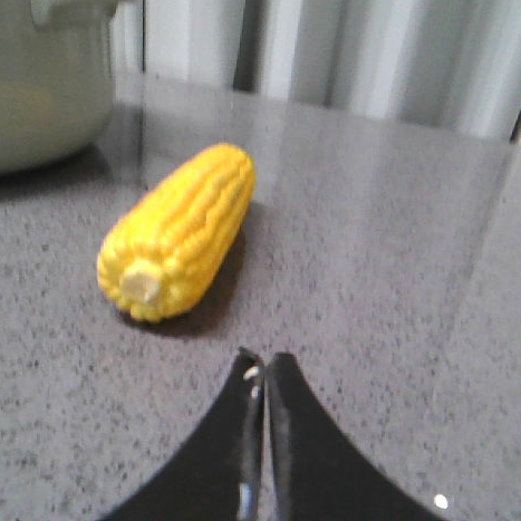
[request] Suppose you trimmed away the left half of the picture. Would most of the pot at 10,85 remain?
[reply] no
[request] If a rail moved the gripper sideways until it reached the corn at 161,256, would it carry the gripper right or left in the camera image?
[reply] left
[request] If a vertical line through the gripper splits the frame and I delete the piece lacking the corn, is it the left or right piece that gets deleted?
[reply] right
